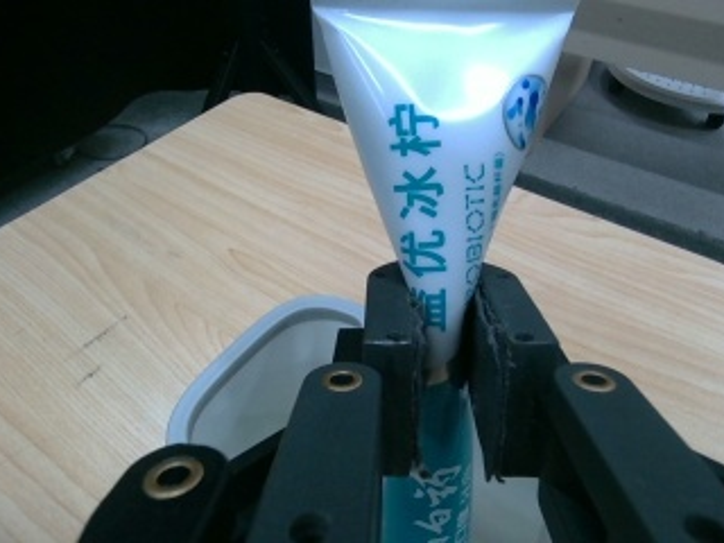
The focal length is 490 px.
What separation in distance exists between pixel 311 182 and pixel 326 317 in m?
0.25

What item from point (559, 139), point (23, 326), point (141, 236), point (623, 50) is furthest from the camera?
point (559, 139)

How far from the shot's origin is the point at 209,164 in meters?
0.43

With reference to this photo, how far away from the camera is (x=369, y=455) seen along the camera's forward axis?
57 millimetres

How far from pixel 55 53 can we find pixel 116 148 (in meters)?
0.28

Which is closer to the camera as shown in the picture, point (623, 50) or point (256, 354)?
point (256, 354)

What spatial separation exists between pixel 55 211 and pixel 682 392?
451 mm

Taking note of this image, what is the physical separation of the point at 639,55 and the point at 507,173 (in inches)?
49.93

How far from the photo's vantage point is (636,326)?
0.30 m

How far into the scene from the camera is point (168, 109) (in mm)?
1536

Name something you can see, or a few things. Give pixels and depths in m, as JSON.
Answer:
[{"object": "white tube", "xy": [442, 145], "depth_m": 0.075}, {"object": "pale open cup", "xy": [245, 374], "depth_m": 0.174}]

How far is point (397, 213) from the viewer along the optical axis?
0.08 m

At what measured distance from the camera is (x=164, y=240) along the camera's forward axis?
36.7 cm

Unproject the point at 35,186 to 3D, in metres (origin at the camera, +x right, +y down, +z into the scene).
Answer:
(-0.850, -0.222, 1.336)

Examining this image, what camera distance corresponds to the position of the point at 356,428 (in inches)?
2.41

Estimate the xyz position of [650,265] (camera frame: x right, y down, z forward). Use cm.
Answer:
(20.3, -0.4, 33.2)

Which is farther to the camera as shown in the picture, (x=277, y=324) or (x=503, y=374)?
(x=277, y=324)

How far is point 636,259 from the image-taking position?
13.26 inches
